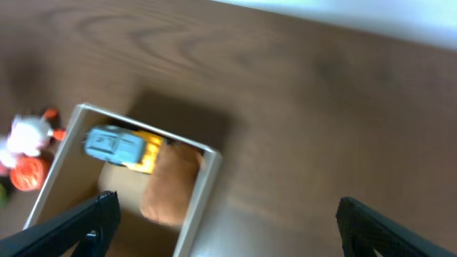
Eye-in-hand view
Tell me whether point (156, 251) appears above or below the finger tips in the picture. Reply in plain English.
In the picture, point (156, 251) is below the finger tips.
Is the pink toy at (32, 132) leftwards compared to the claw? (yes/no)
Yes.
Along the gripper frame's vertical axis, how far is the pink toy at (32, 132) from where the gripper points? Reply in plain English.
In the end effector's frame, the vertical correction needed to align with the pink toy at (32, 132) is 8.6cm down.
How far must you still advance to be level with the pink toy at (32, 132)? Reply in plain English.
For the fingertips to be even with the pink toy at (32, 132), the arm must advance 25.1cm.
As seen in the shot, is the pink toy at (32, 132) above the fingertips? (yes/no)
Yes.
